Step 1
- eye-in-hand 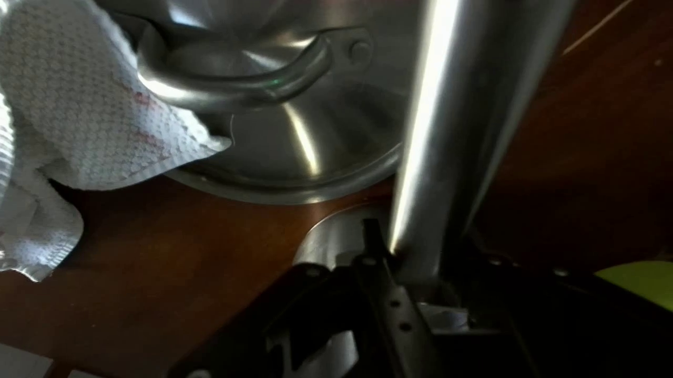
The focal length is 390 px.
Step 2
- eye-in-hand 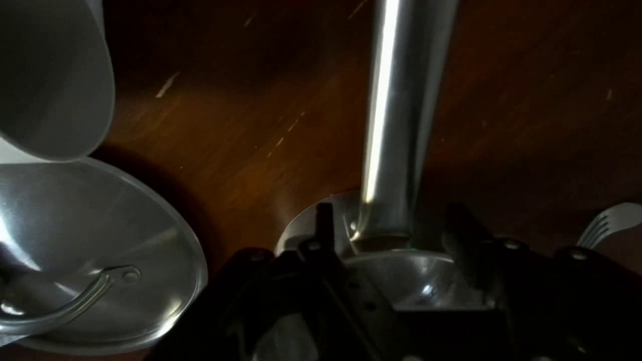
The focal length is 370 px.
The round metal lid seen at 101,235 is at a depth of 24.4 cm.
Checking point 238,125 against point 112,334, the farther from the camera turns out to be point 112,334.
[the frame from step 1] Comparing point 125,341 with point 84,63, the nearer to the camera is point 84,63.
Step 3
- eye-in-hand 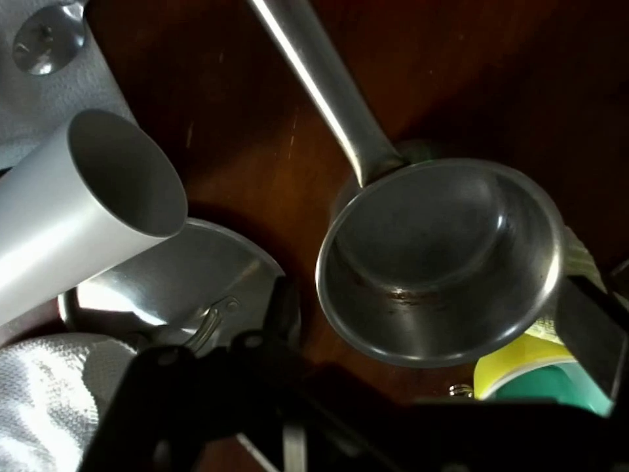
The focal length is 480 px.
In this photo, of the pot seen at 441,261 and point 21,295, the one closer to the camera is point 21,295.
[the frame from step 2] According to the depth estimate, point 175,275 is 26.8 cm from the camera.
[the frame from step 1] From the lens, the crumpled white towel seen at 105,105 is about 17.6 cm away.
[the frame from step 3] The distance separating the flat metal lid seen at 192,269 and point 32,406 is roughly 20.8 cm.
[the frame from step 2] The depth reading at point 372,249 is 17.1 cm.
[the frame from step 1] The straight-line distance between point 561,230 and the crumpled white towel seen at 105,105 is 25.3 cm.
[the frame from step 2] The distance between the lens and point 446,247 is 16.7 cm.
